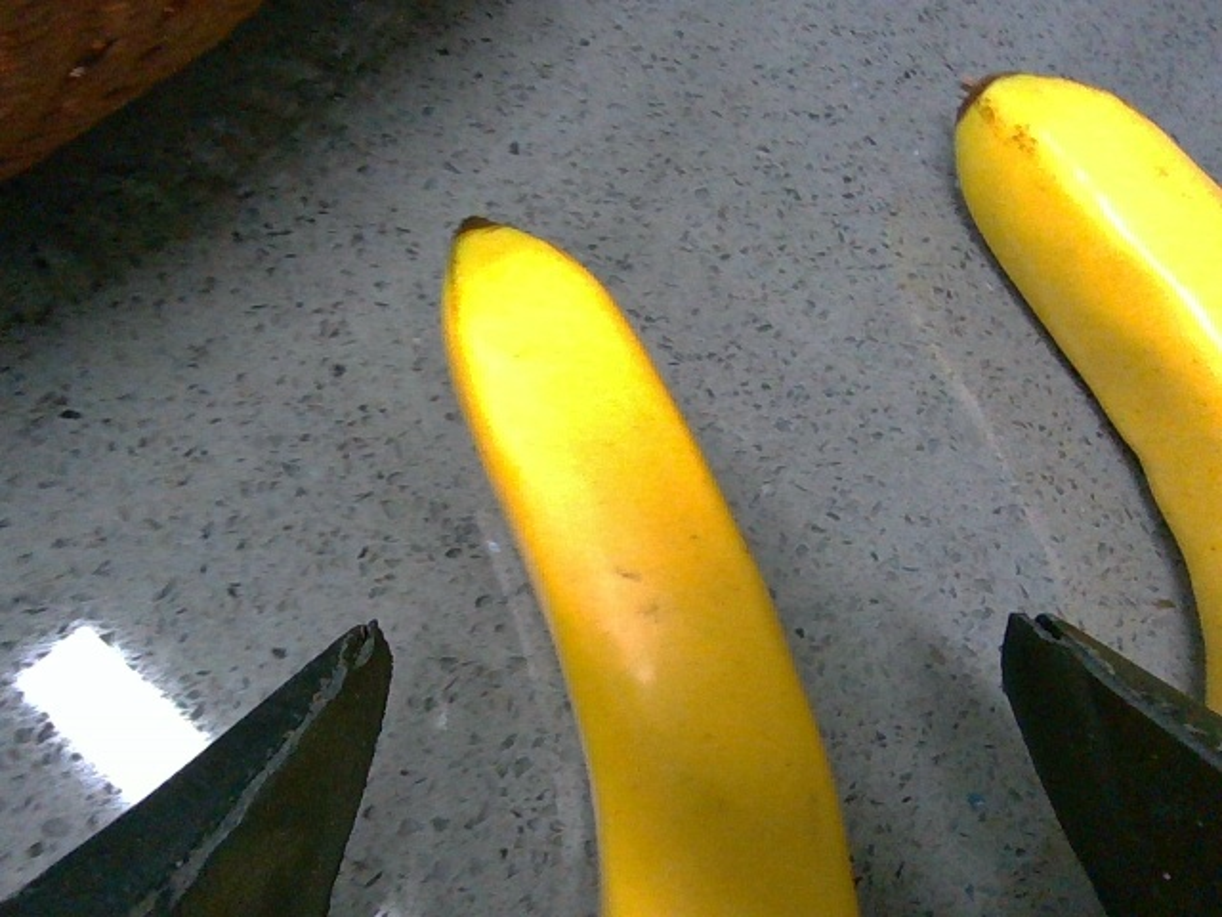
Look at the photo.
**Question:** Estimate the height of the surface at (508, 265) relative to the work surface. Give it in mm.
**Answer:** About 30 millimeters.

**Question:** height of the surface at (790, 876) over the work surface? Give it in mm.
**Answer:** About 32 millimeters.

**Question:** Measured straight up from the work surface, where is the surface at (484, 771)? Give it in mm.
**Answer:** About 0 millimeters.

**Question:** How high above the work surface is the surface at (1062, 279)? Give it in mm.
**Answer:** About 15 millimeters.

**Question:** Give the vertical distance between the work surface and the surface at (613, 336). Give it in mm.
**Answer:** About 32 millimeters.

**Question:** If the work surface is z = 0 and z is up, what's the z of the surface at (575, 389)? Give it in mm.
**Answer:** About 34 millimeters.

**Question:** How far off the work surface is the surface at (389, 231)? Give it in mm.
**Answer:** About 0 millimeters.

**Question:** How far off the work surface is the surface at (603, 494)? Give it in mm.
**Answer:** About 34 millimeters.

